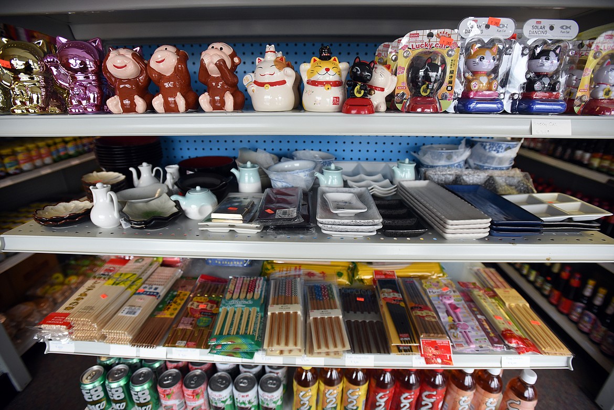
(1) Of the bamboo chopstick bundle at (139, 306) and the packaged lucky cat toy at (483, 65), which sits deeper in the scene?
Solution: the bamboo chopstick bundle
(2) quick check: the yellow packaging at (313, 270) or the colorful chopstick package at (426, 324) closer to cam?
Solution: the colorful chopstick package
